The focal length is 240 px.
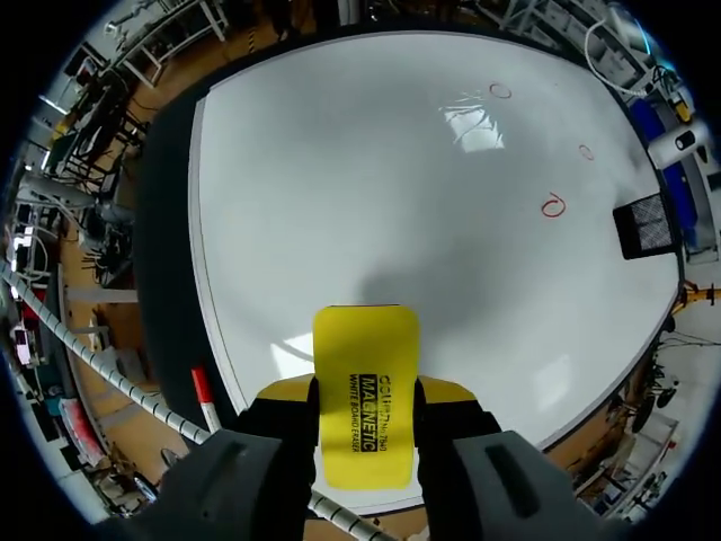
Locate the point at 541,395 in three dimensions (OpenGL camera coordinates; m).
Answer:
(0.176, -0.120, -0.168)

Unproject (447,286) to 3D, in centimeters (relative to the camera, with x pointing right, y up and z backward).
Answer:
(6.4, -0.8, -18.0)

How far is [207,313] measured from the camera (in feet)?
0.607

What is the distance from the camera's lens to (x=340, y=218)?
7.34 inches

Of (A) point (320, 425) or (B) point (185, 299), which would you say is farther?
(B) point (185, 299)

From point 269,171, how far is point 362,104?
0.377 feet

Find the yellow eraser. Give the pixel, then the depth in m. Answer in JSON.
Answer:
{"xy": [365, 337], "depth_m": 0.097}

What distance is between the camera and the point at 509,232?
18.1cm

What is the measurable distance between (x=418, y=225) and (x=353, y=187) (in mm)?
62

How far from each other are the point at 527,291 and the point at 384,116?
0.211m

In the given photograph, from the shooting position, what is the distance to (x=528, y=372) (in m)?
0.171

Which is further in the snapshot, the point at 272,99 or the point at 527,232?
the point at 272,99

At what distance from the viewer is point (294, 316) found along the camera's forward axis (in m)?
0.182

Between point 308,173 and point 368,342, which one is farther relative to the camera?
point 308,173

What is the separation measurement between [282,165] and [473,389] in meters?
0.263

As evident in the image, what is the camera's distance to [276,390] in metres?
0.082

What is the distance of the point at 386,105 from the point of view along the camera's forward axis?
0.635ft

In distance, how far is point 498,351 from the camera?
17.4cm
